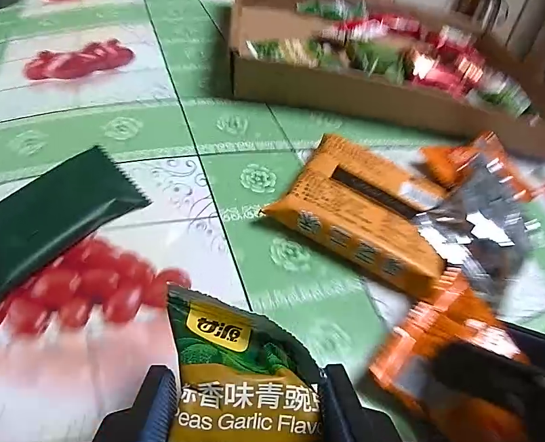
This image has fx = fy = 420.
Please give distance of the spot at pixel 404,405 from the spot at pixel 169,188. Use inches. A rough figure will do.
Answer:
It comes to 6 in.
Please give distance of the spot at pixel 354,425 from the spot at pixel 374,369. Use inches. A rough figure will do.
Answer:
It comes to 3 in.
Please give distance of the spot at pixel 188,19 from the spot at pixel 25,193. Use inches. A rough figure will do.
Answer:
It comes to 10 in.
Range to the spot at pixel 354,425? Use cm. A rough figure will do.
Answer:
I'd estimate 8 cm.
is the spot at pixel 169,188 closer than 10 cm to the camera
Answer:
No
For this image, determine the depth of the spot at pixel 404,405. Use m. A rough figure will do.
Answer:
It's 0.15 m away.
